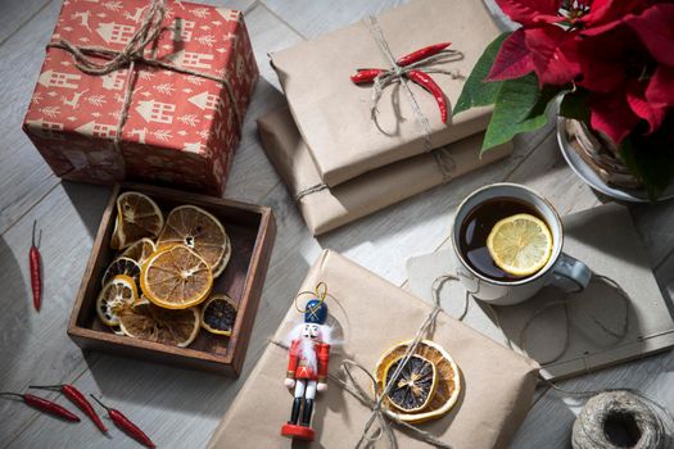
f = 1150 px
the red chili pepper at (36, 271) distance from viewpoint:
39.8 inches
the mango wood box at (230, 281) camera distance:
39.1 inches
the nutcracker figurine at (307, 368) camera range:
35.0 inches
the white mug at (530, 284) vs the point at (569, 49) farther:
The white mug at (530, 284)
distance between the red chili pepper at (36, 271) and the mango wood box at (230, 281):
6.8 inches
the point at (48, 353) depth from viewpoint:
39.3 inches
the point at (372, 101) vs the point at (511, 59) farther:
The point at (372, 101)
